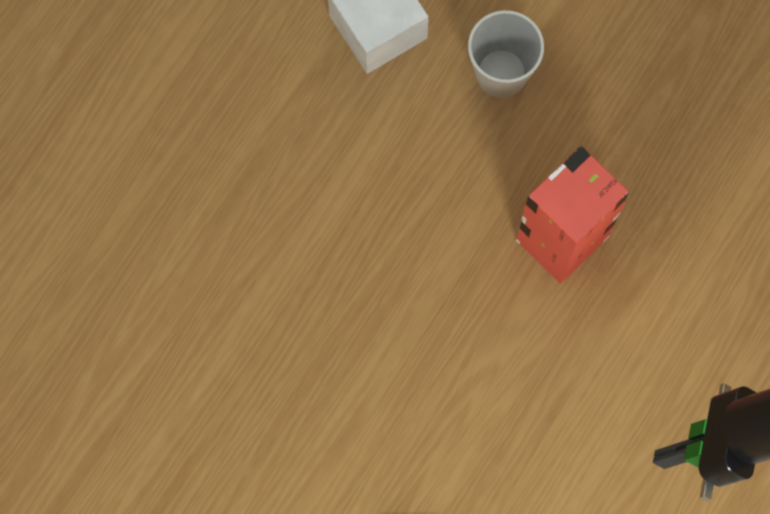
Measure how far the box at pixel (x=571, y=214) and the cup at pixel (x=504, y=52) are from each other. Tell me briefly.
0.29 m or so.
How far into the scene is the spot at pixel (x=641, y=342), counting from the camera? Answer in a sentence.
It's roughly 2.01 m from the lens.
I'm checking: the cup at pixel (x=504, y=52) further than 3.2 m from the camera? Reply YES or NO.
NO
